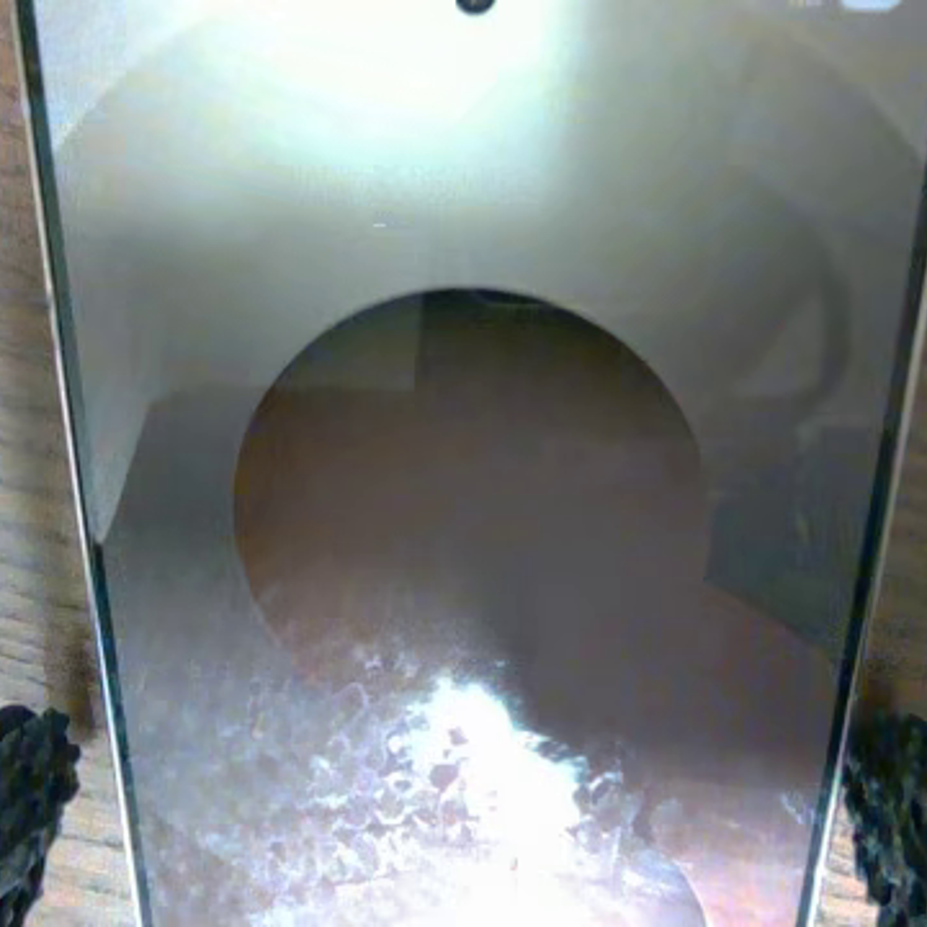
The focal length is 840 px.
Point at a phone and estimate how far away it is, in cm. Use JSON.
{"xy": [493, 248], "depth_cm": 7.8}
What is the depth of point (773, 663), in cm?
9.1
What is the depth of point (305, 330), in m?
0.082
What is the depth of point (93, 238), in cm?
8.1
